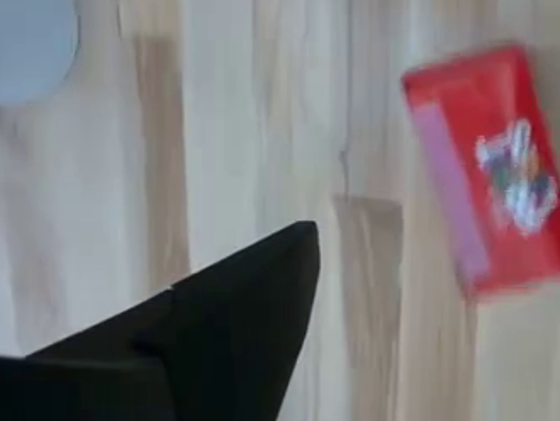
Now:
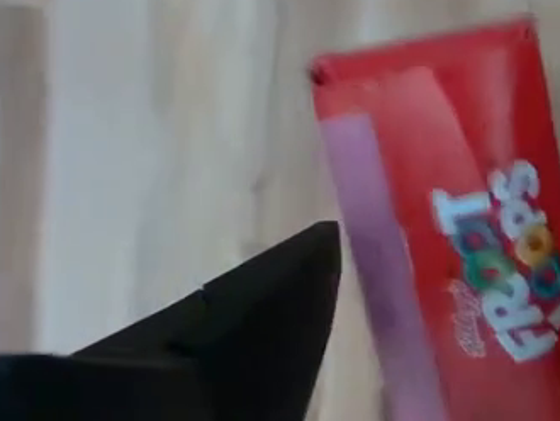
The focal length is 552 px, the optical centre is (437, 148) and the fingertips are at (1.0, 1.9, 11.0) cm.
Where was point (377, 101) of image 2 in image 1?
[442, 95]
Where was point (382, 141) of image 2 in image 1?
[447, 117]
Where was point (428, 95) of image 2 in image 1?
[469, 91]
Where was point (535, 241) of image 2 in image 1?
[531, 162]
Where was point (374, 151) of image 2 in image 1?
[444, 123]
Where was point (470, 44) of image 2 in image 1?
[490, 61]
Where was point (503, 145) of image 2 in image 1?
[511, 113]
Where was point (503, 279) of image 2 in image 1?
[515, 183]
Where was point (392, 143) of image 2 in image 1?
[453, 117]
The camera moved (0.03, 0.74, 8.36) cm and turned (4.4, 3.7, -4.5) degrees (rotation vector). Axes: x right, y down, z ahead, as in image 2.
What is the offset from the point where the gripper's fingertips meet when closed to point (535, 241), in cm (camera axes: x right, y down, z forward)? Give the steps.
In image 1: (531, 162)
Lens distortion: small
Corrected for the turn = (531, 162) rotated by (-4.4, -3.7, 4.5) degrees = (492, 210)
Disparity in x = 492 − 535 = -43 px
Pixels from centre = 492 − 437 = 55 px
Depth = (focal length × move right − pixels from centre × move ahead) / disparity = (552 × 0.03 − 55 × 8.36) / (-43) = (16.56 − 459.8) / (-43) = -443.24 / (-43) = 10.3 cm
Right of the camera = (x − centre x) × depth / focal length = (535 − 437) × 10.3 / 552 = 1.8 cm
Down from the camera = (y − centre y) × depth / focal length = (241 − 148) × 10.3 / 552 = 1.7 cm
From the fingertips = (right, down, depth) − fingertips = (1.8, 1.7, 10.3) − (1.0, 1.9, 11.0) = (0.8, -0.2, -0.7) cm
Would the fingertips close on that exact spot? yes
